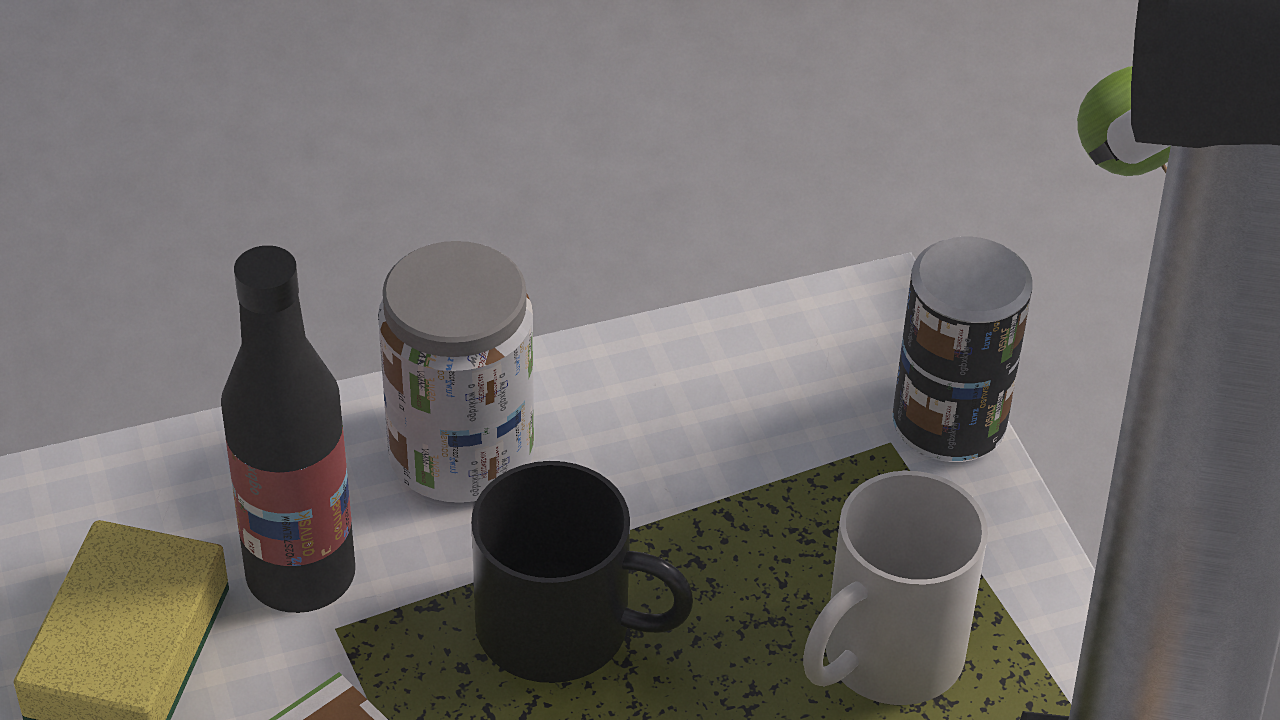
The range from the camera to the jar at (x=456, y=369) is 1.37 metres.
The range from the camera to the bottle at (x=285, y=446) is 1.31 metres.
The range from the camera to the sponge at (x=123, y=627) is 1.35 metres.
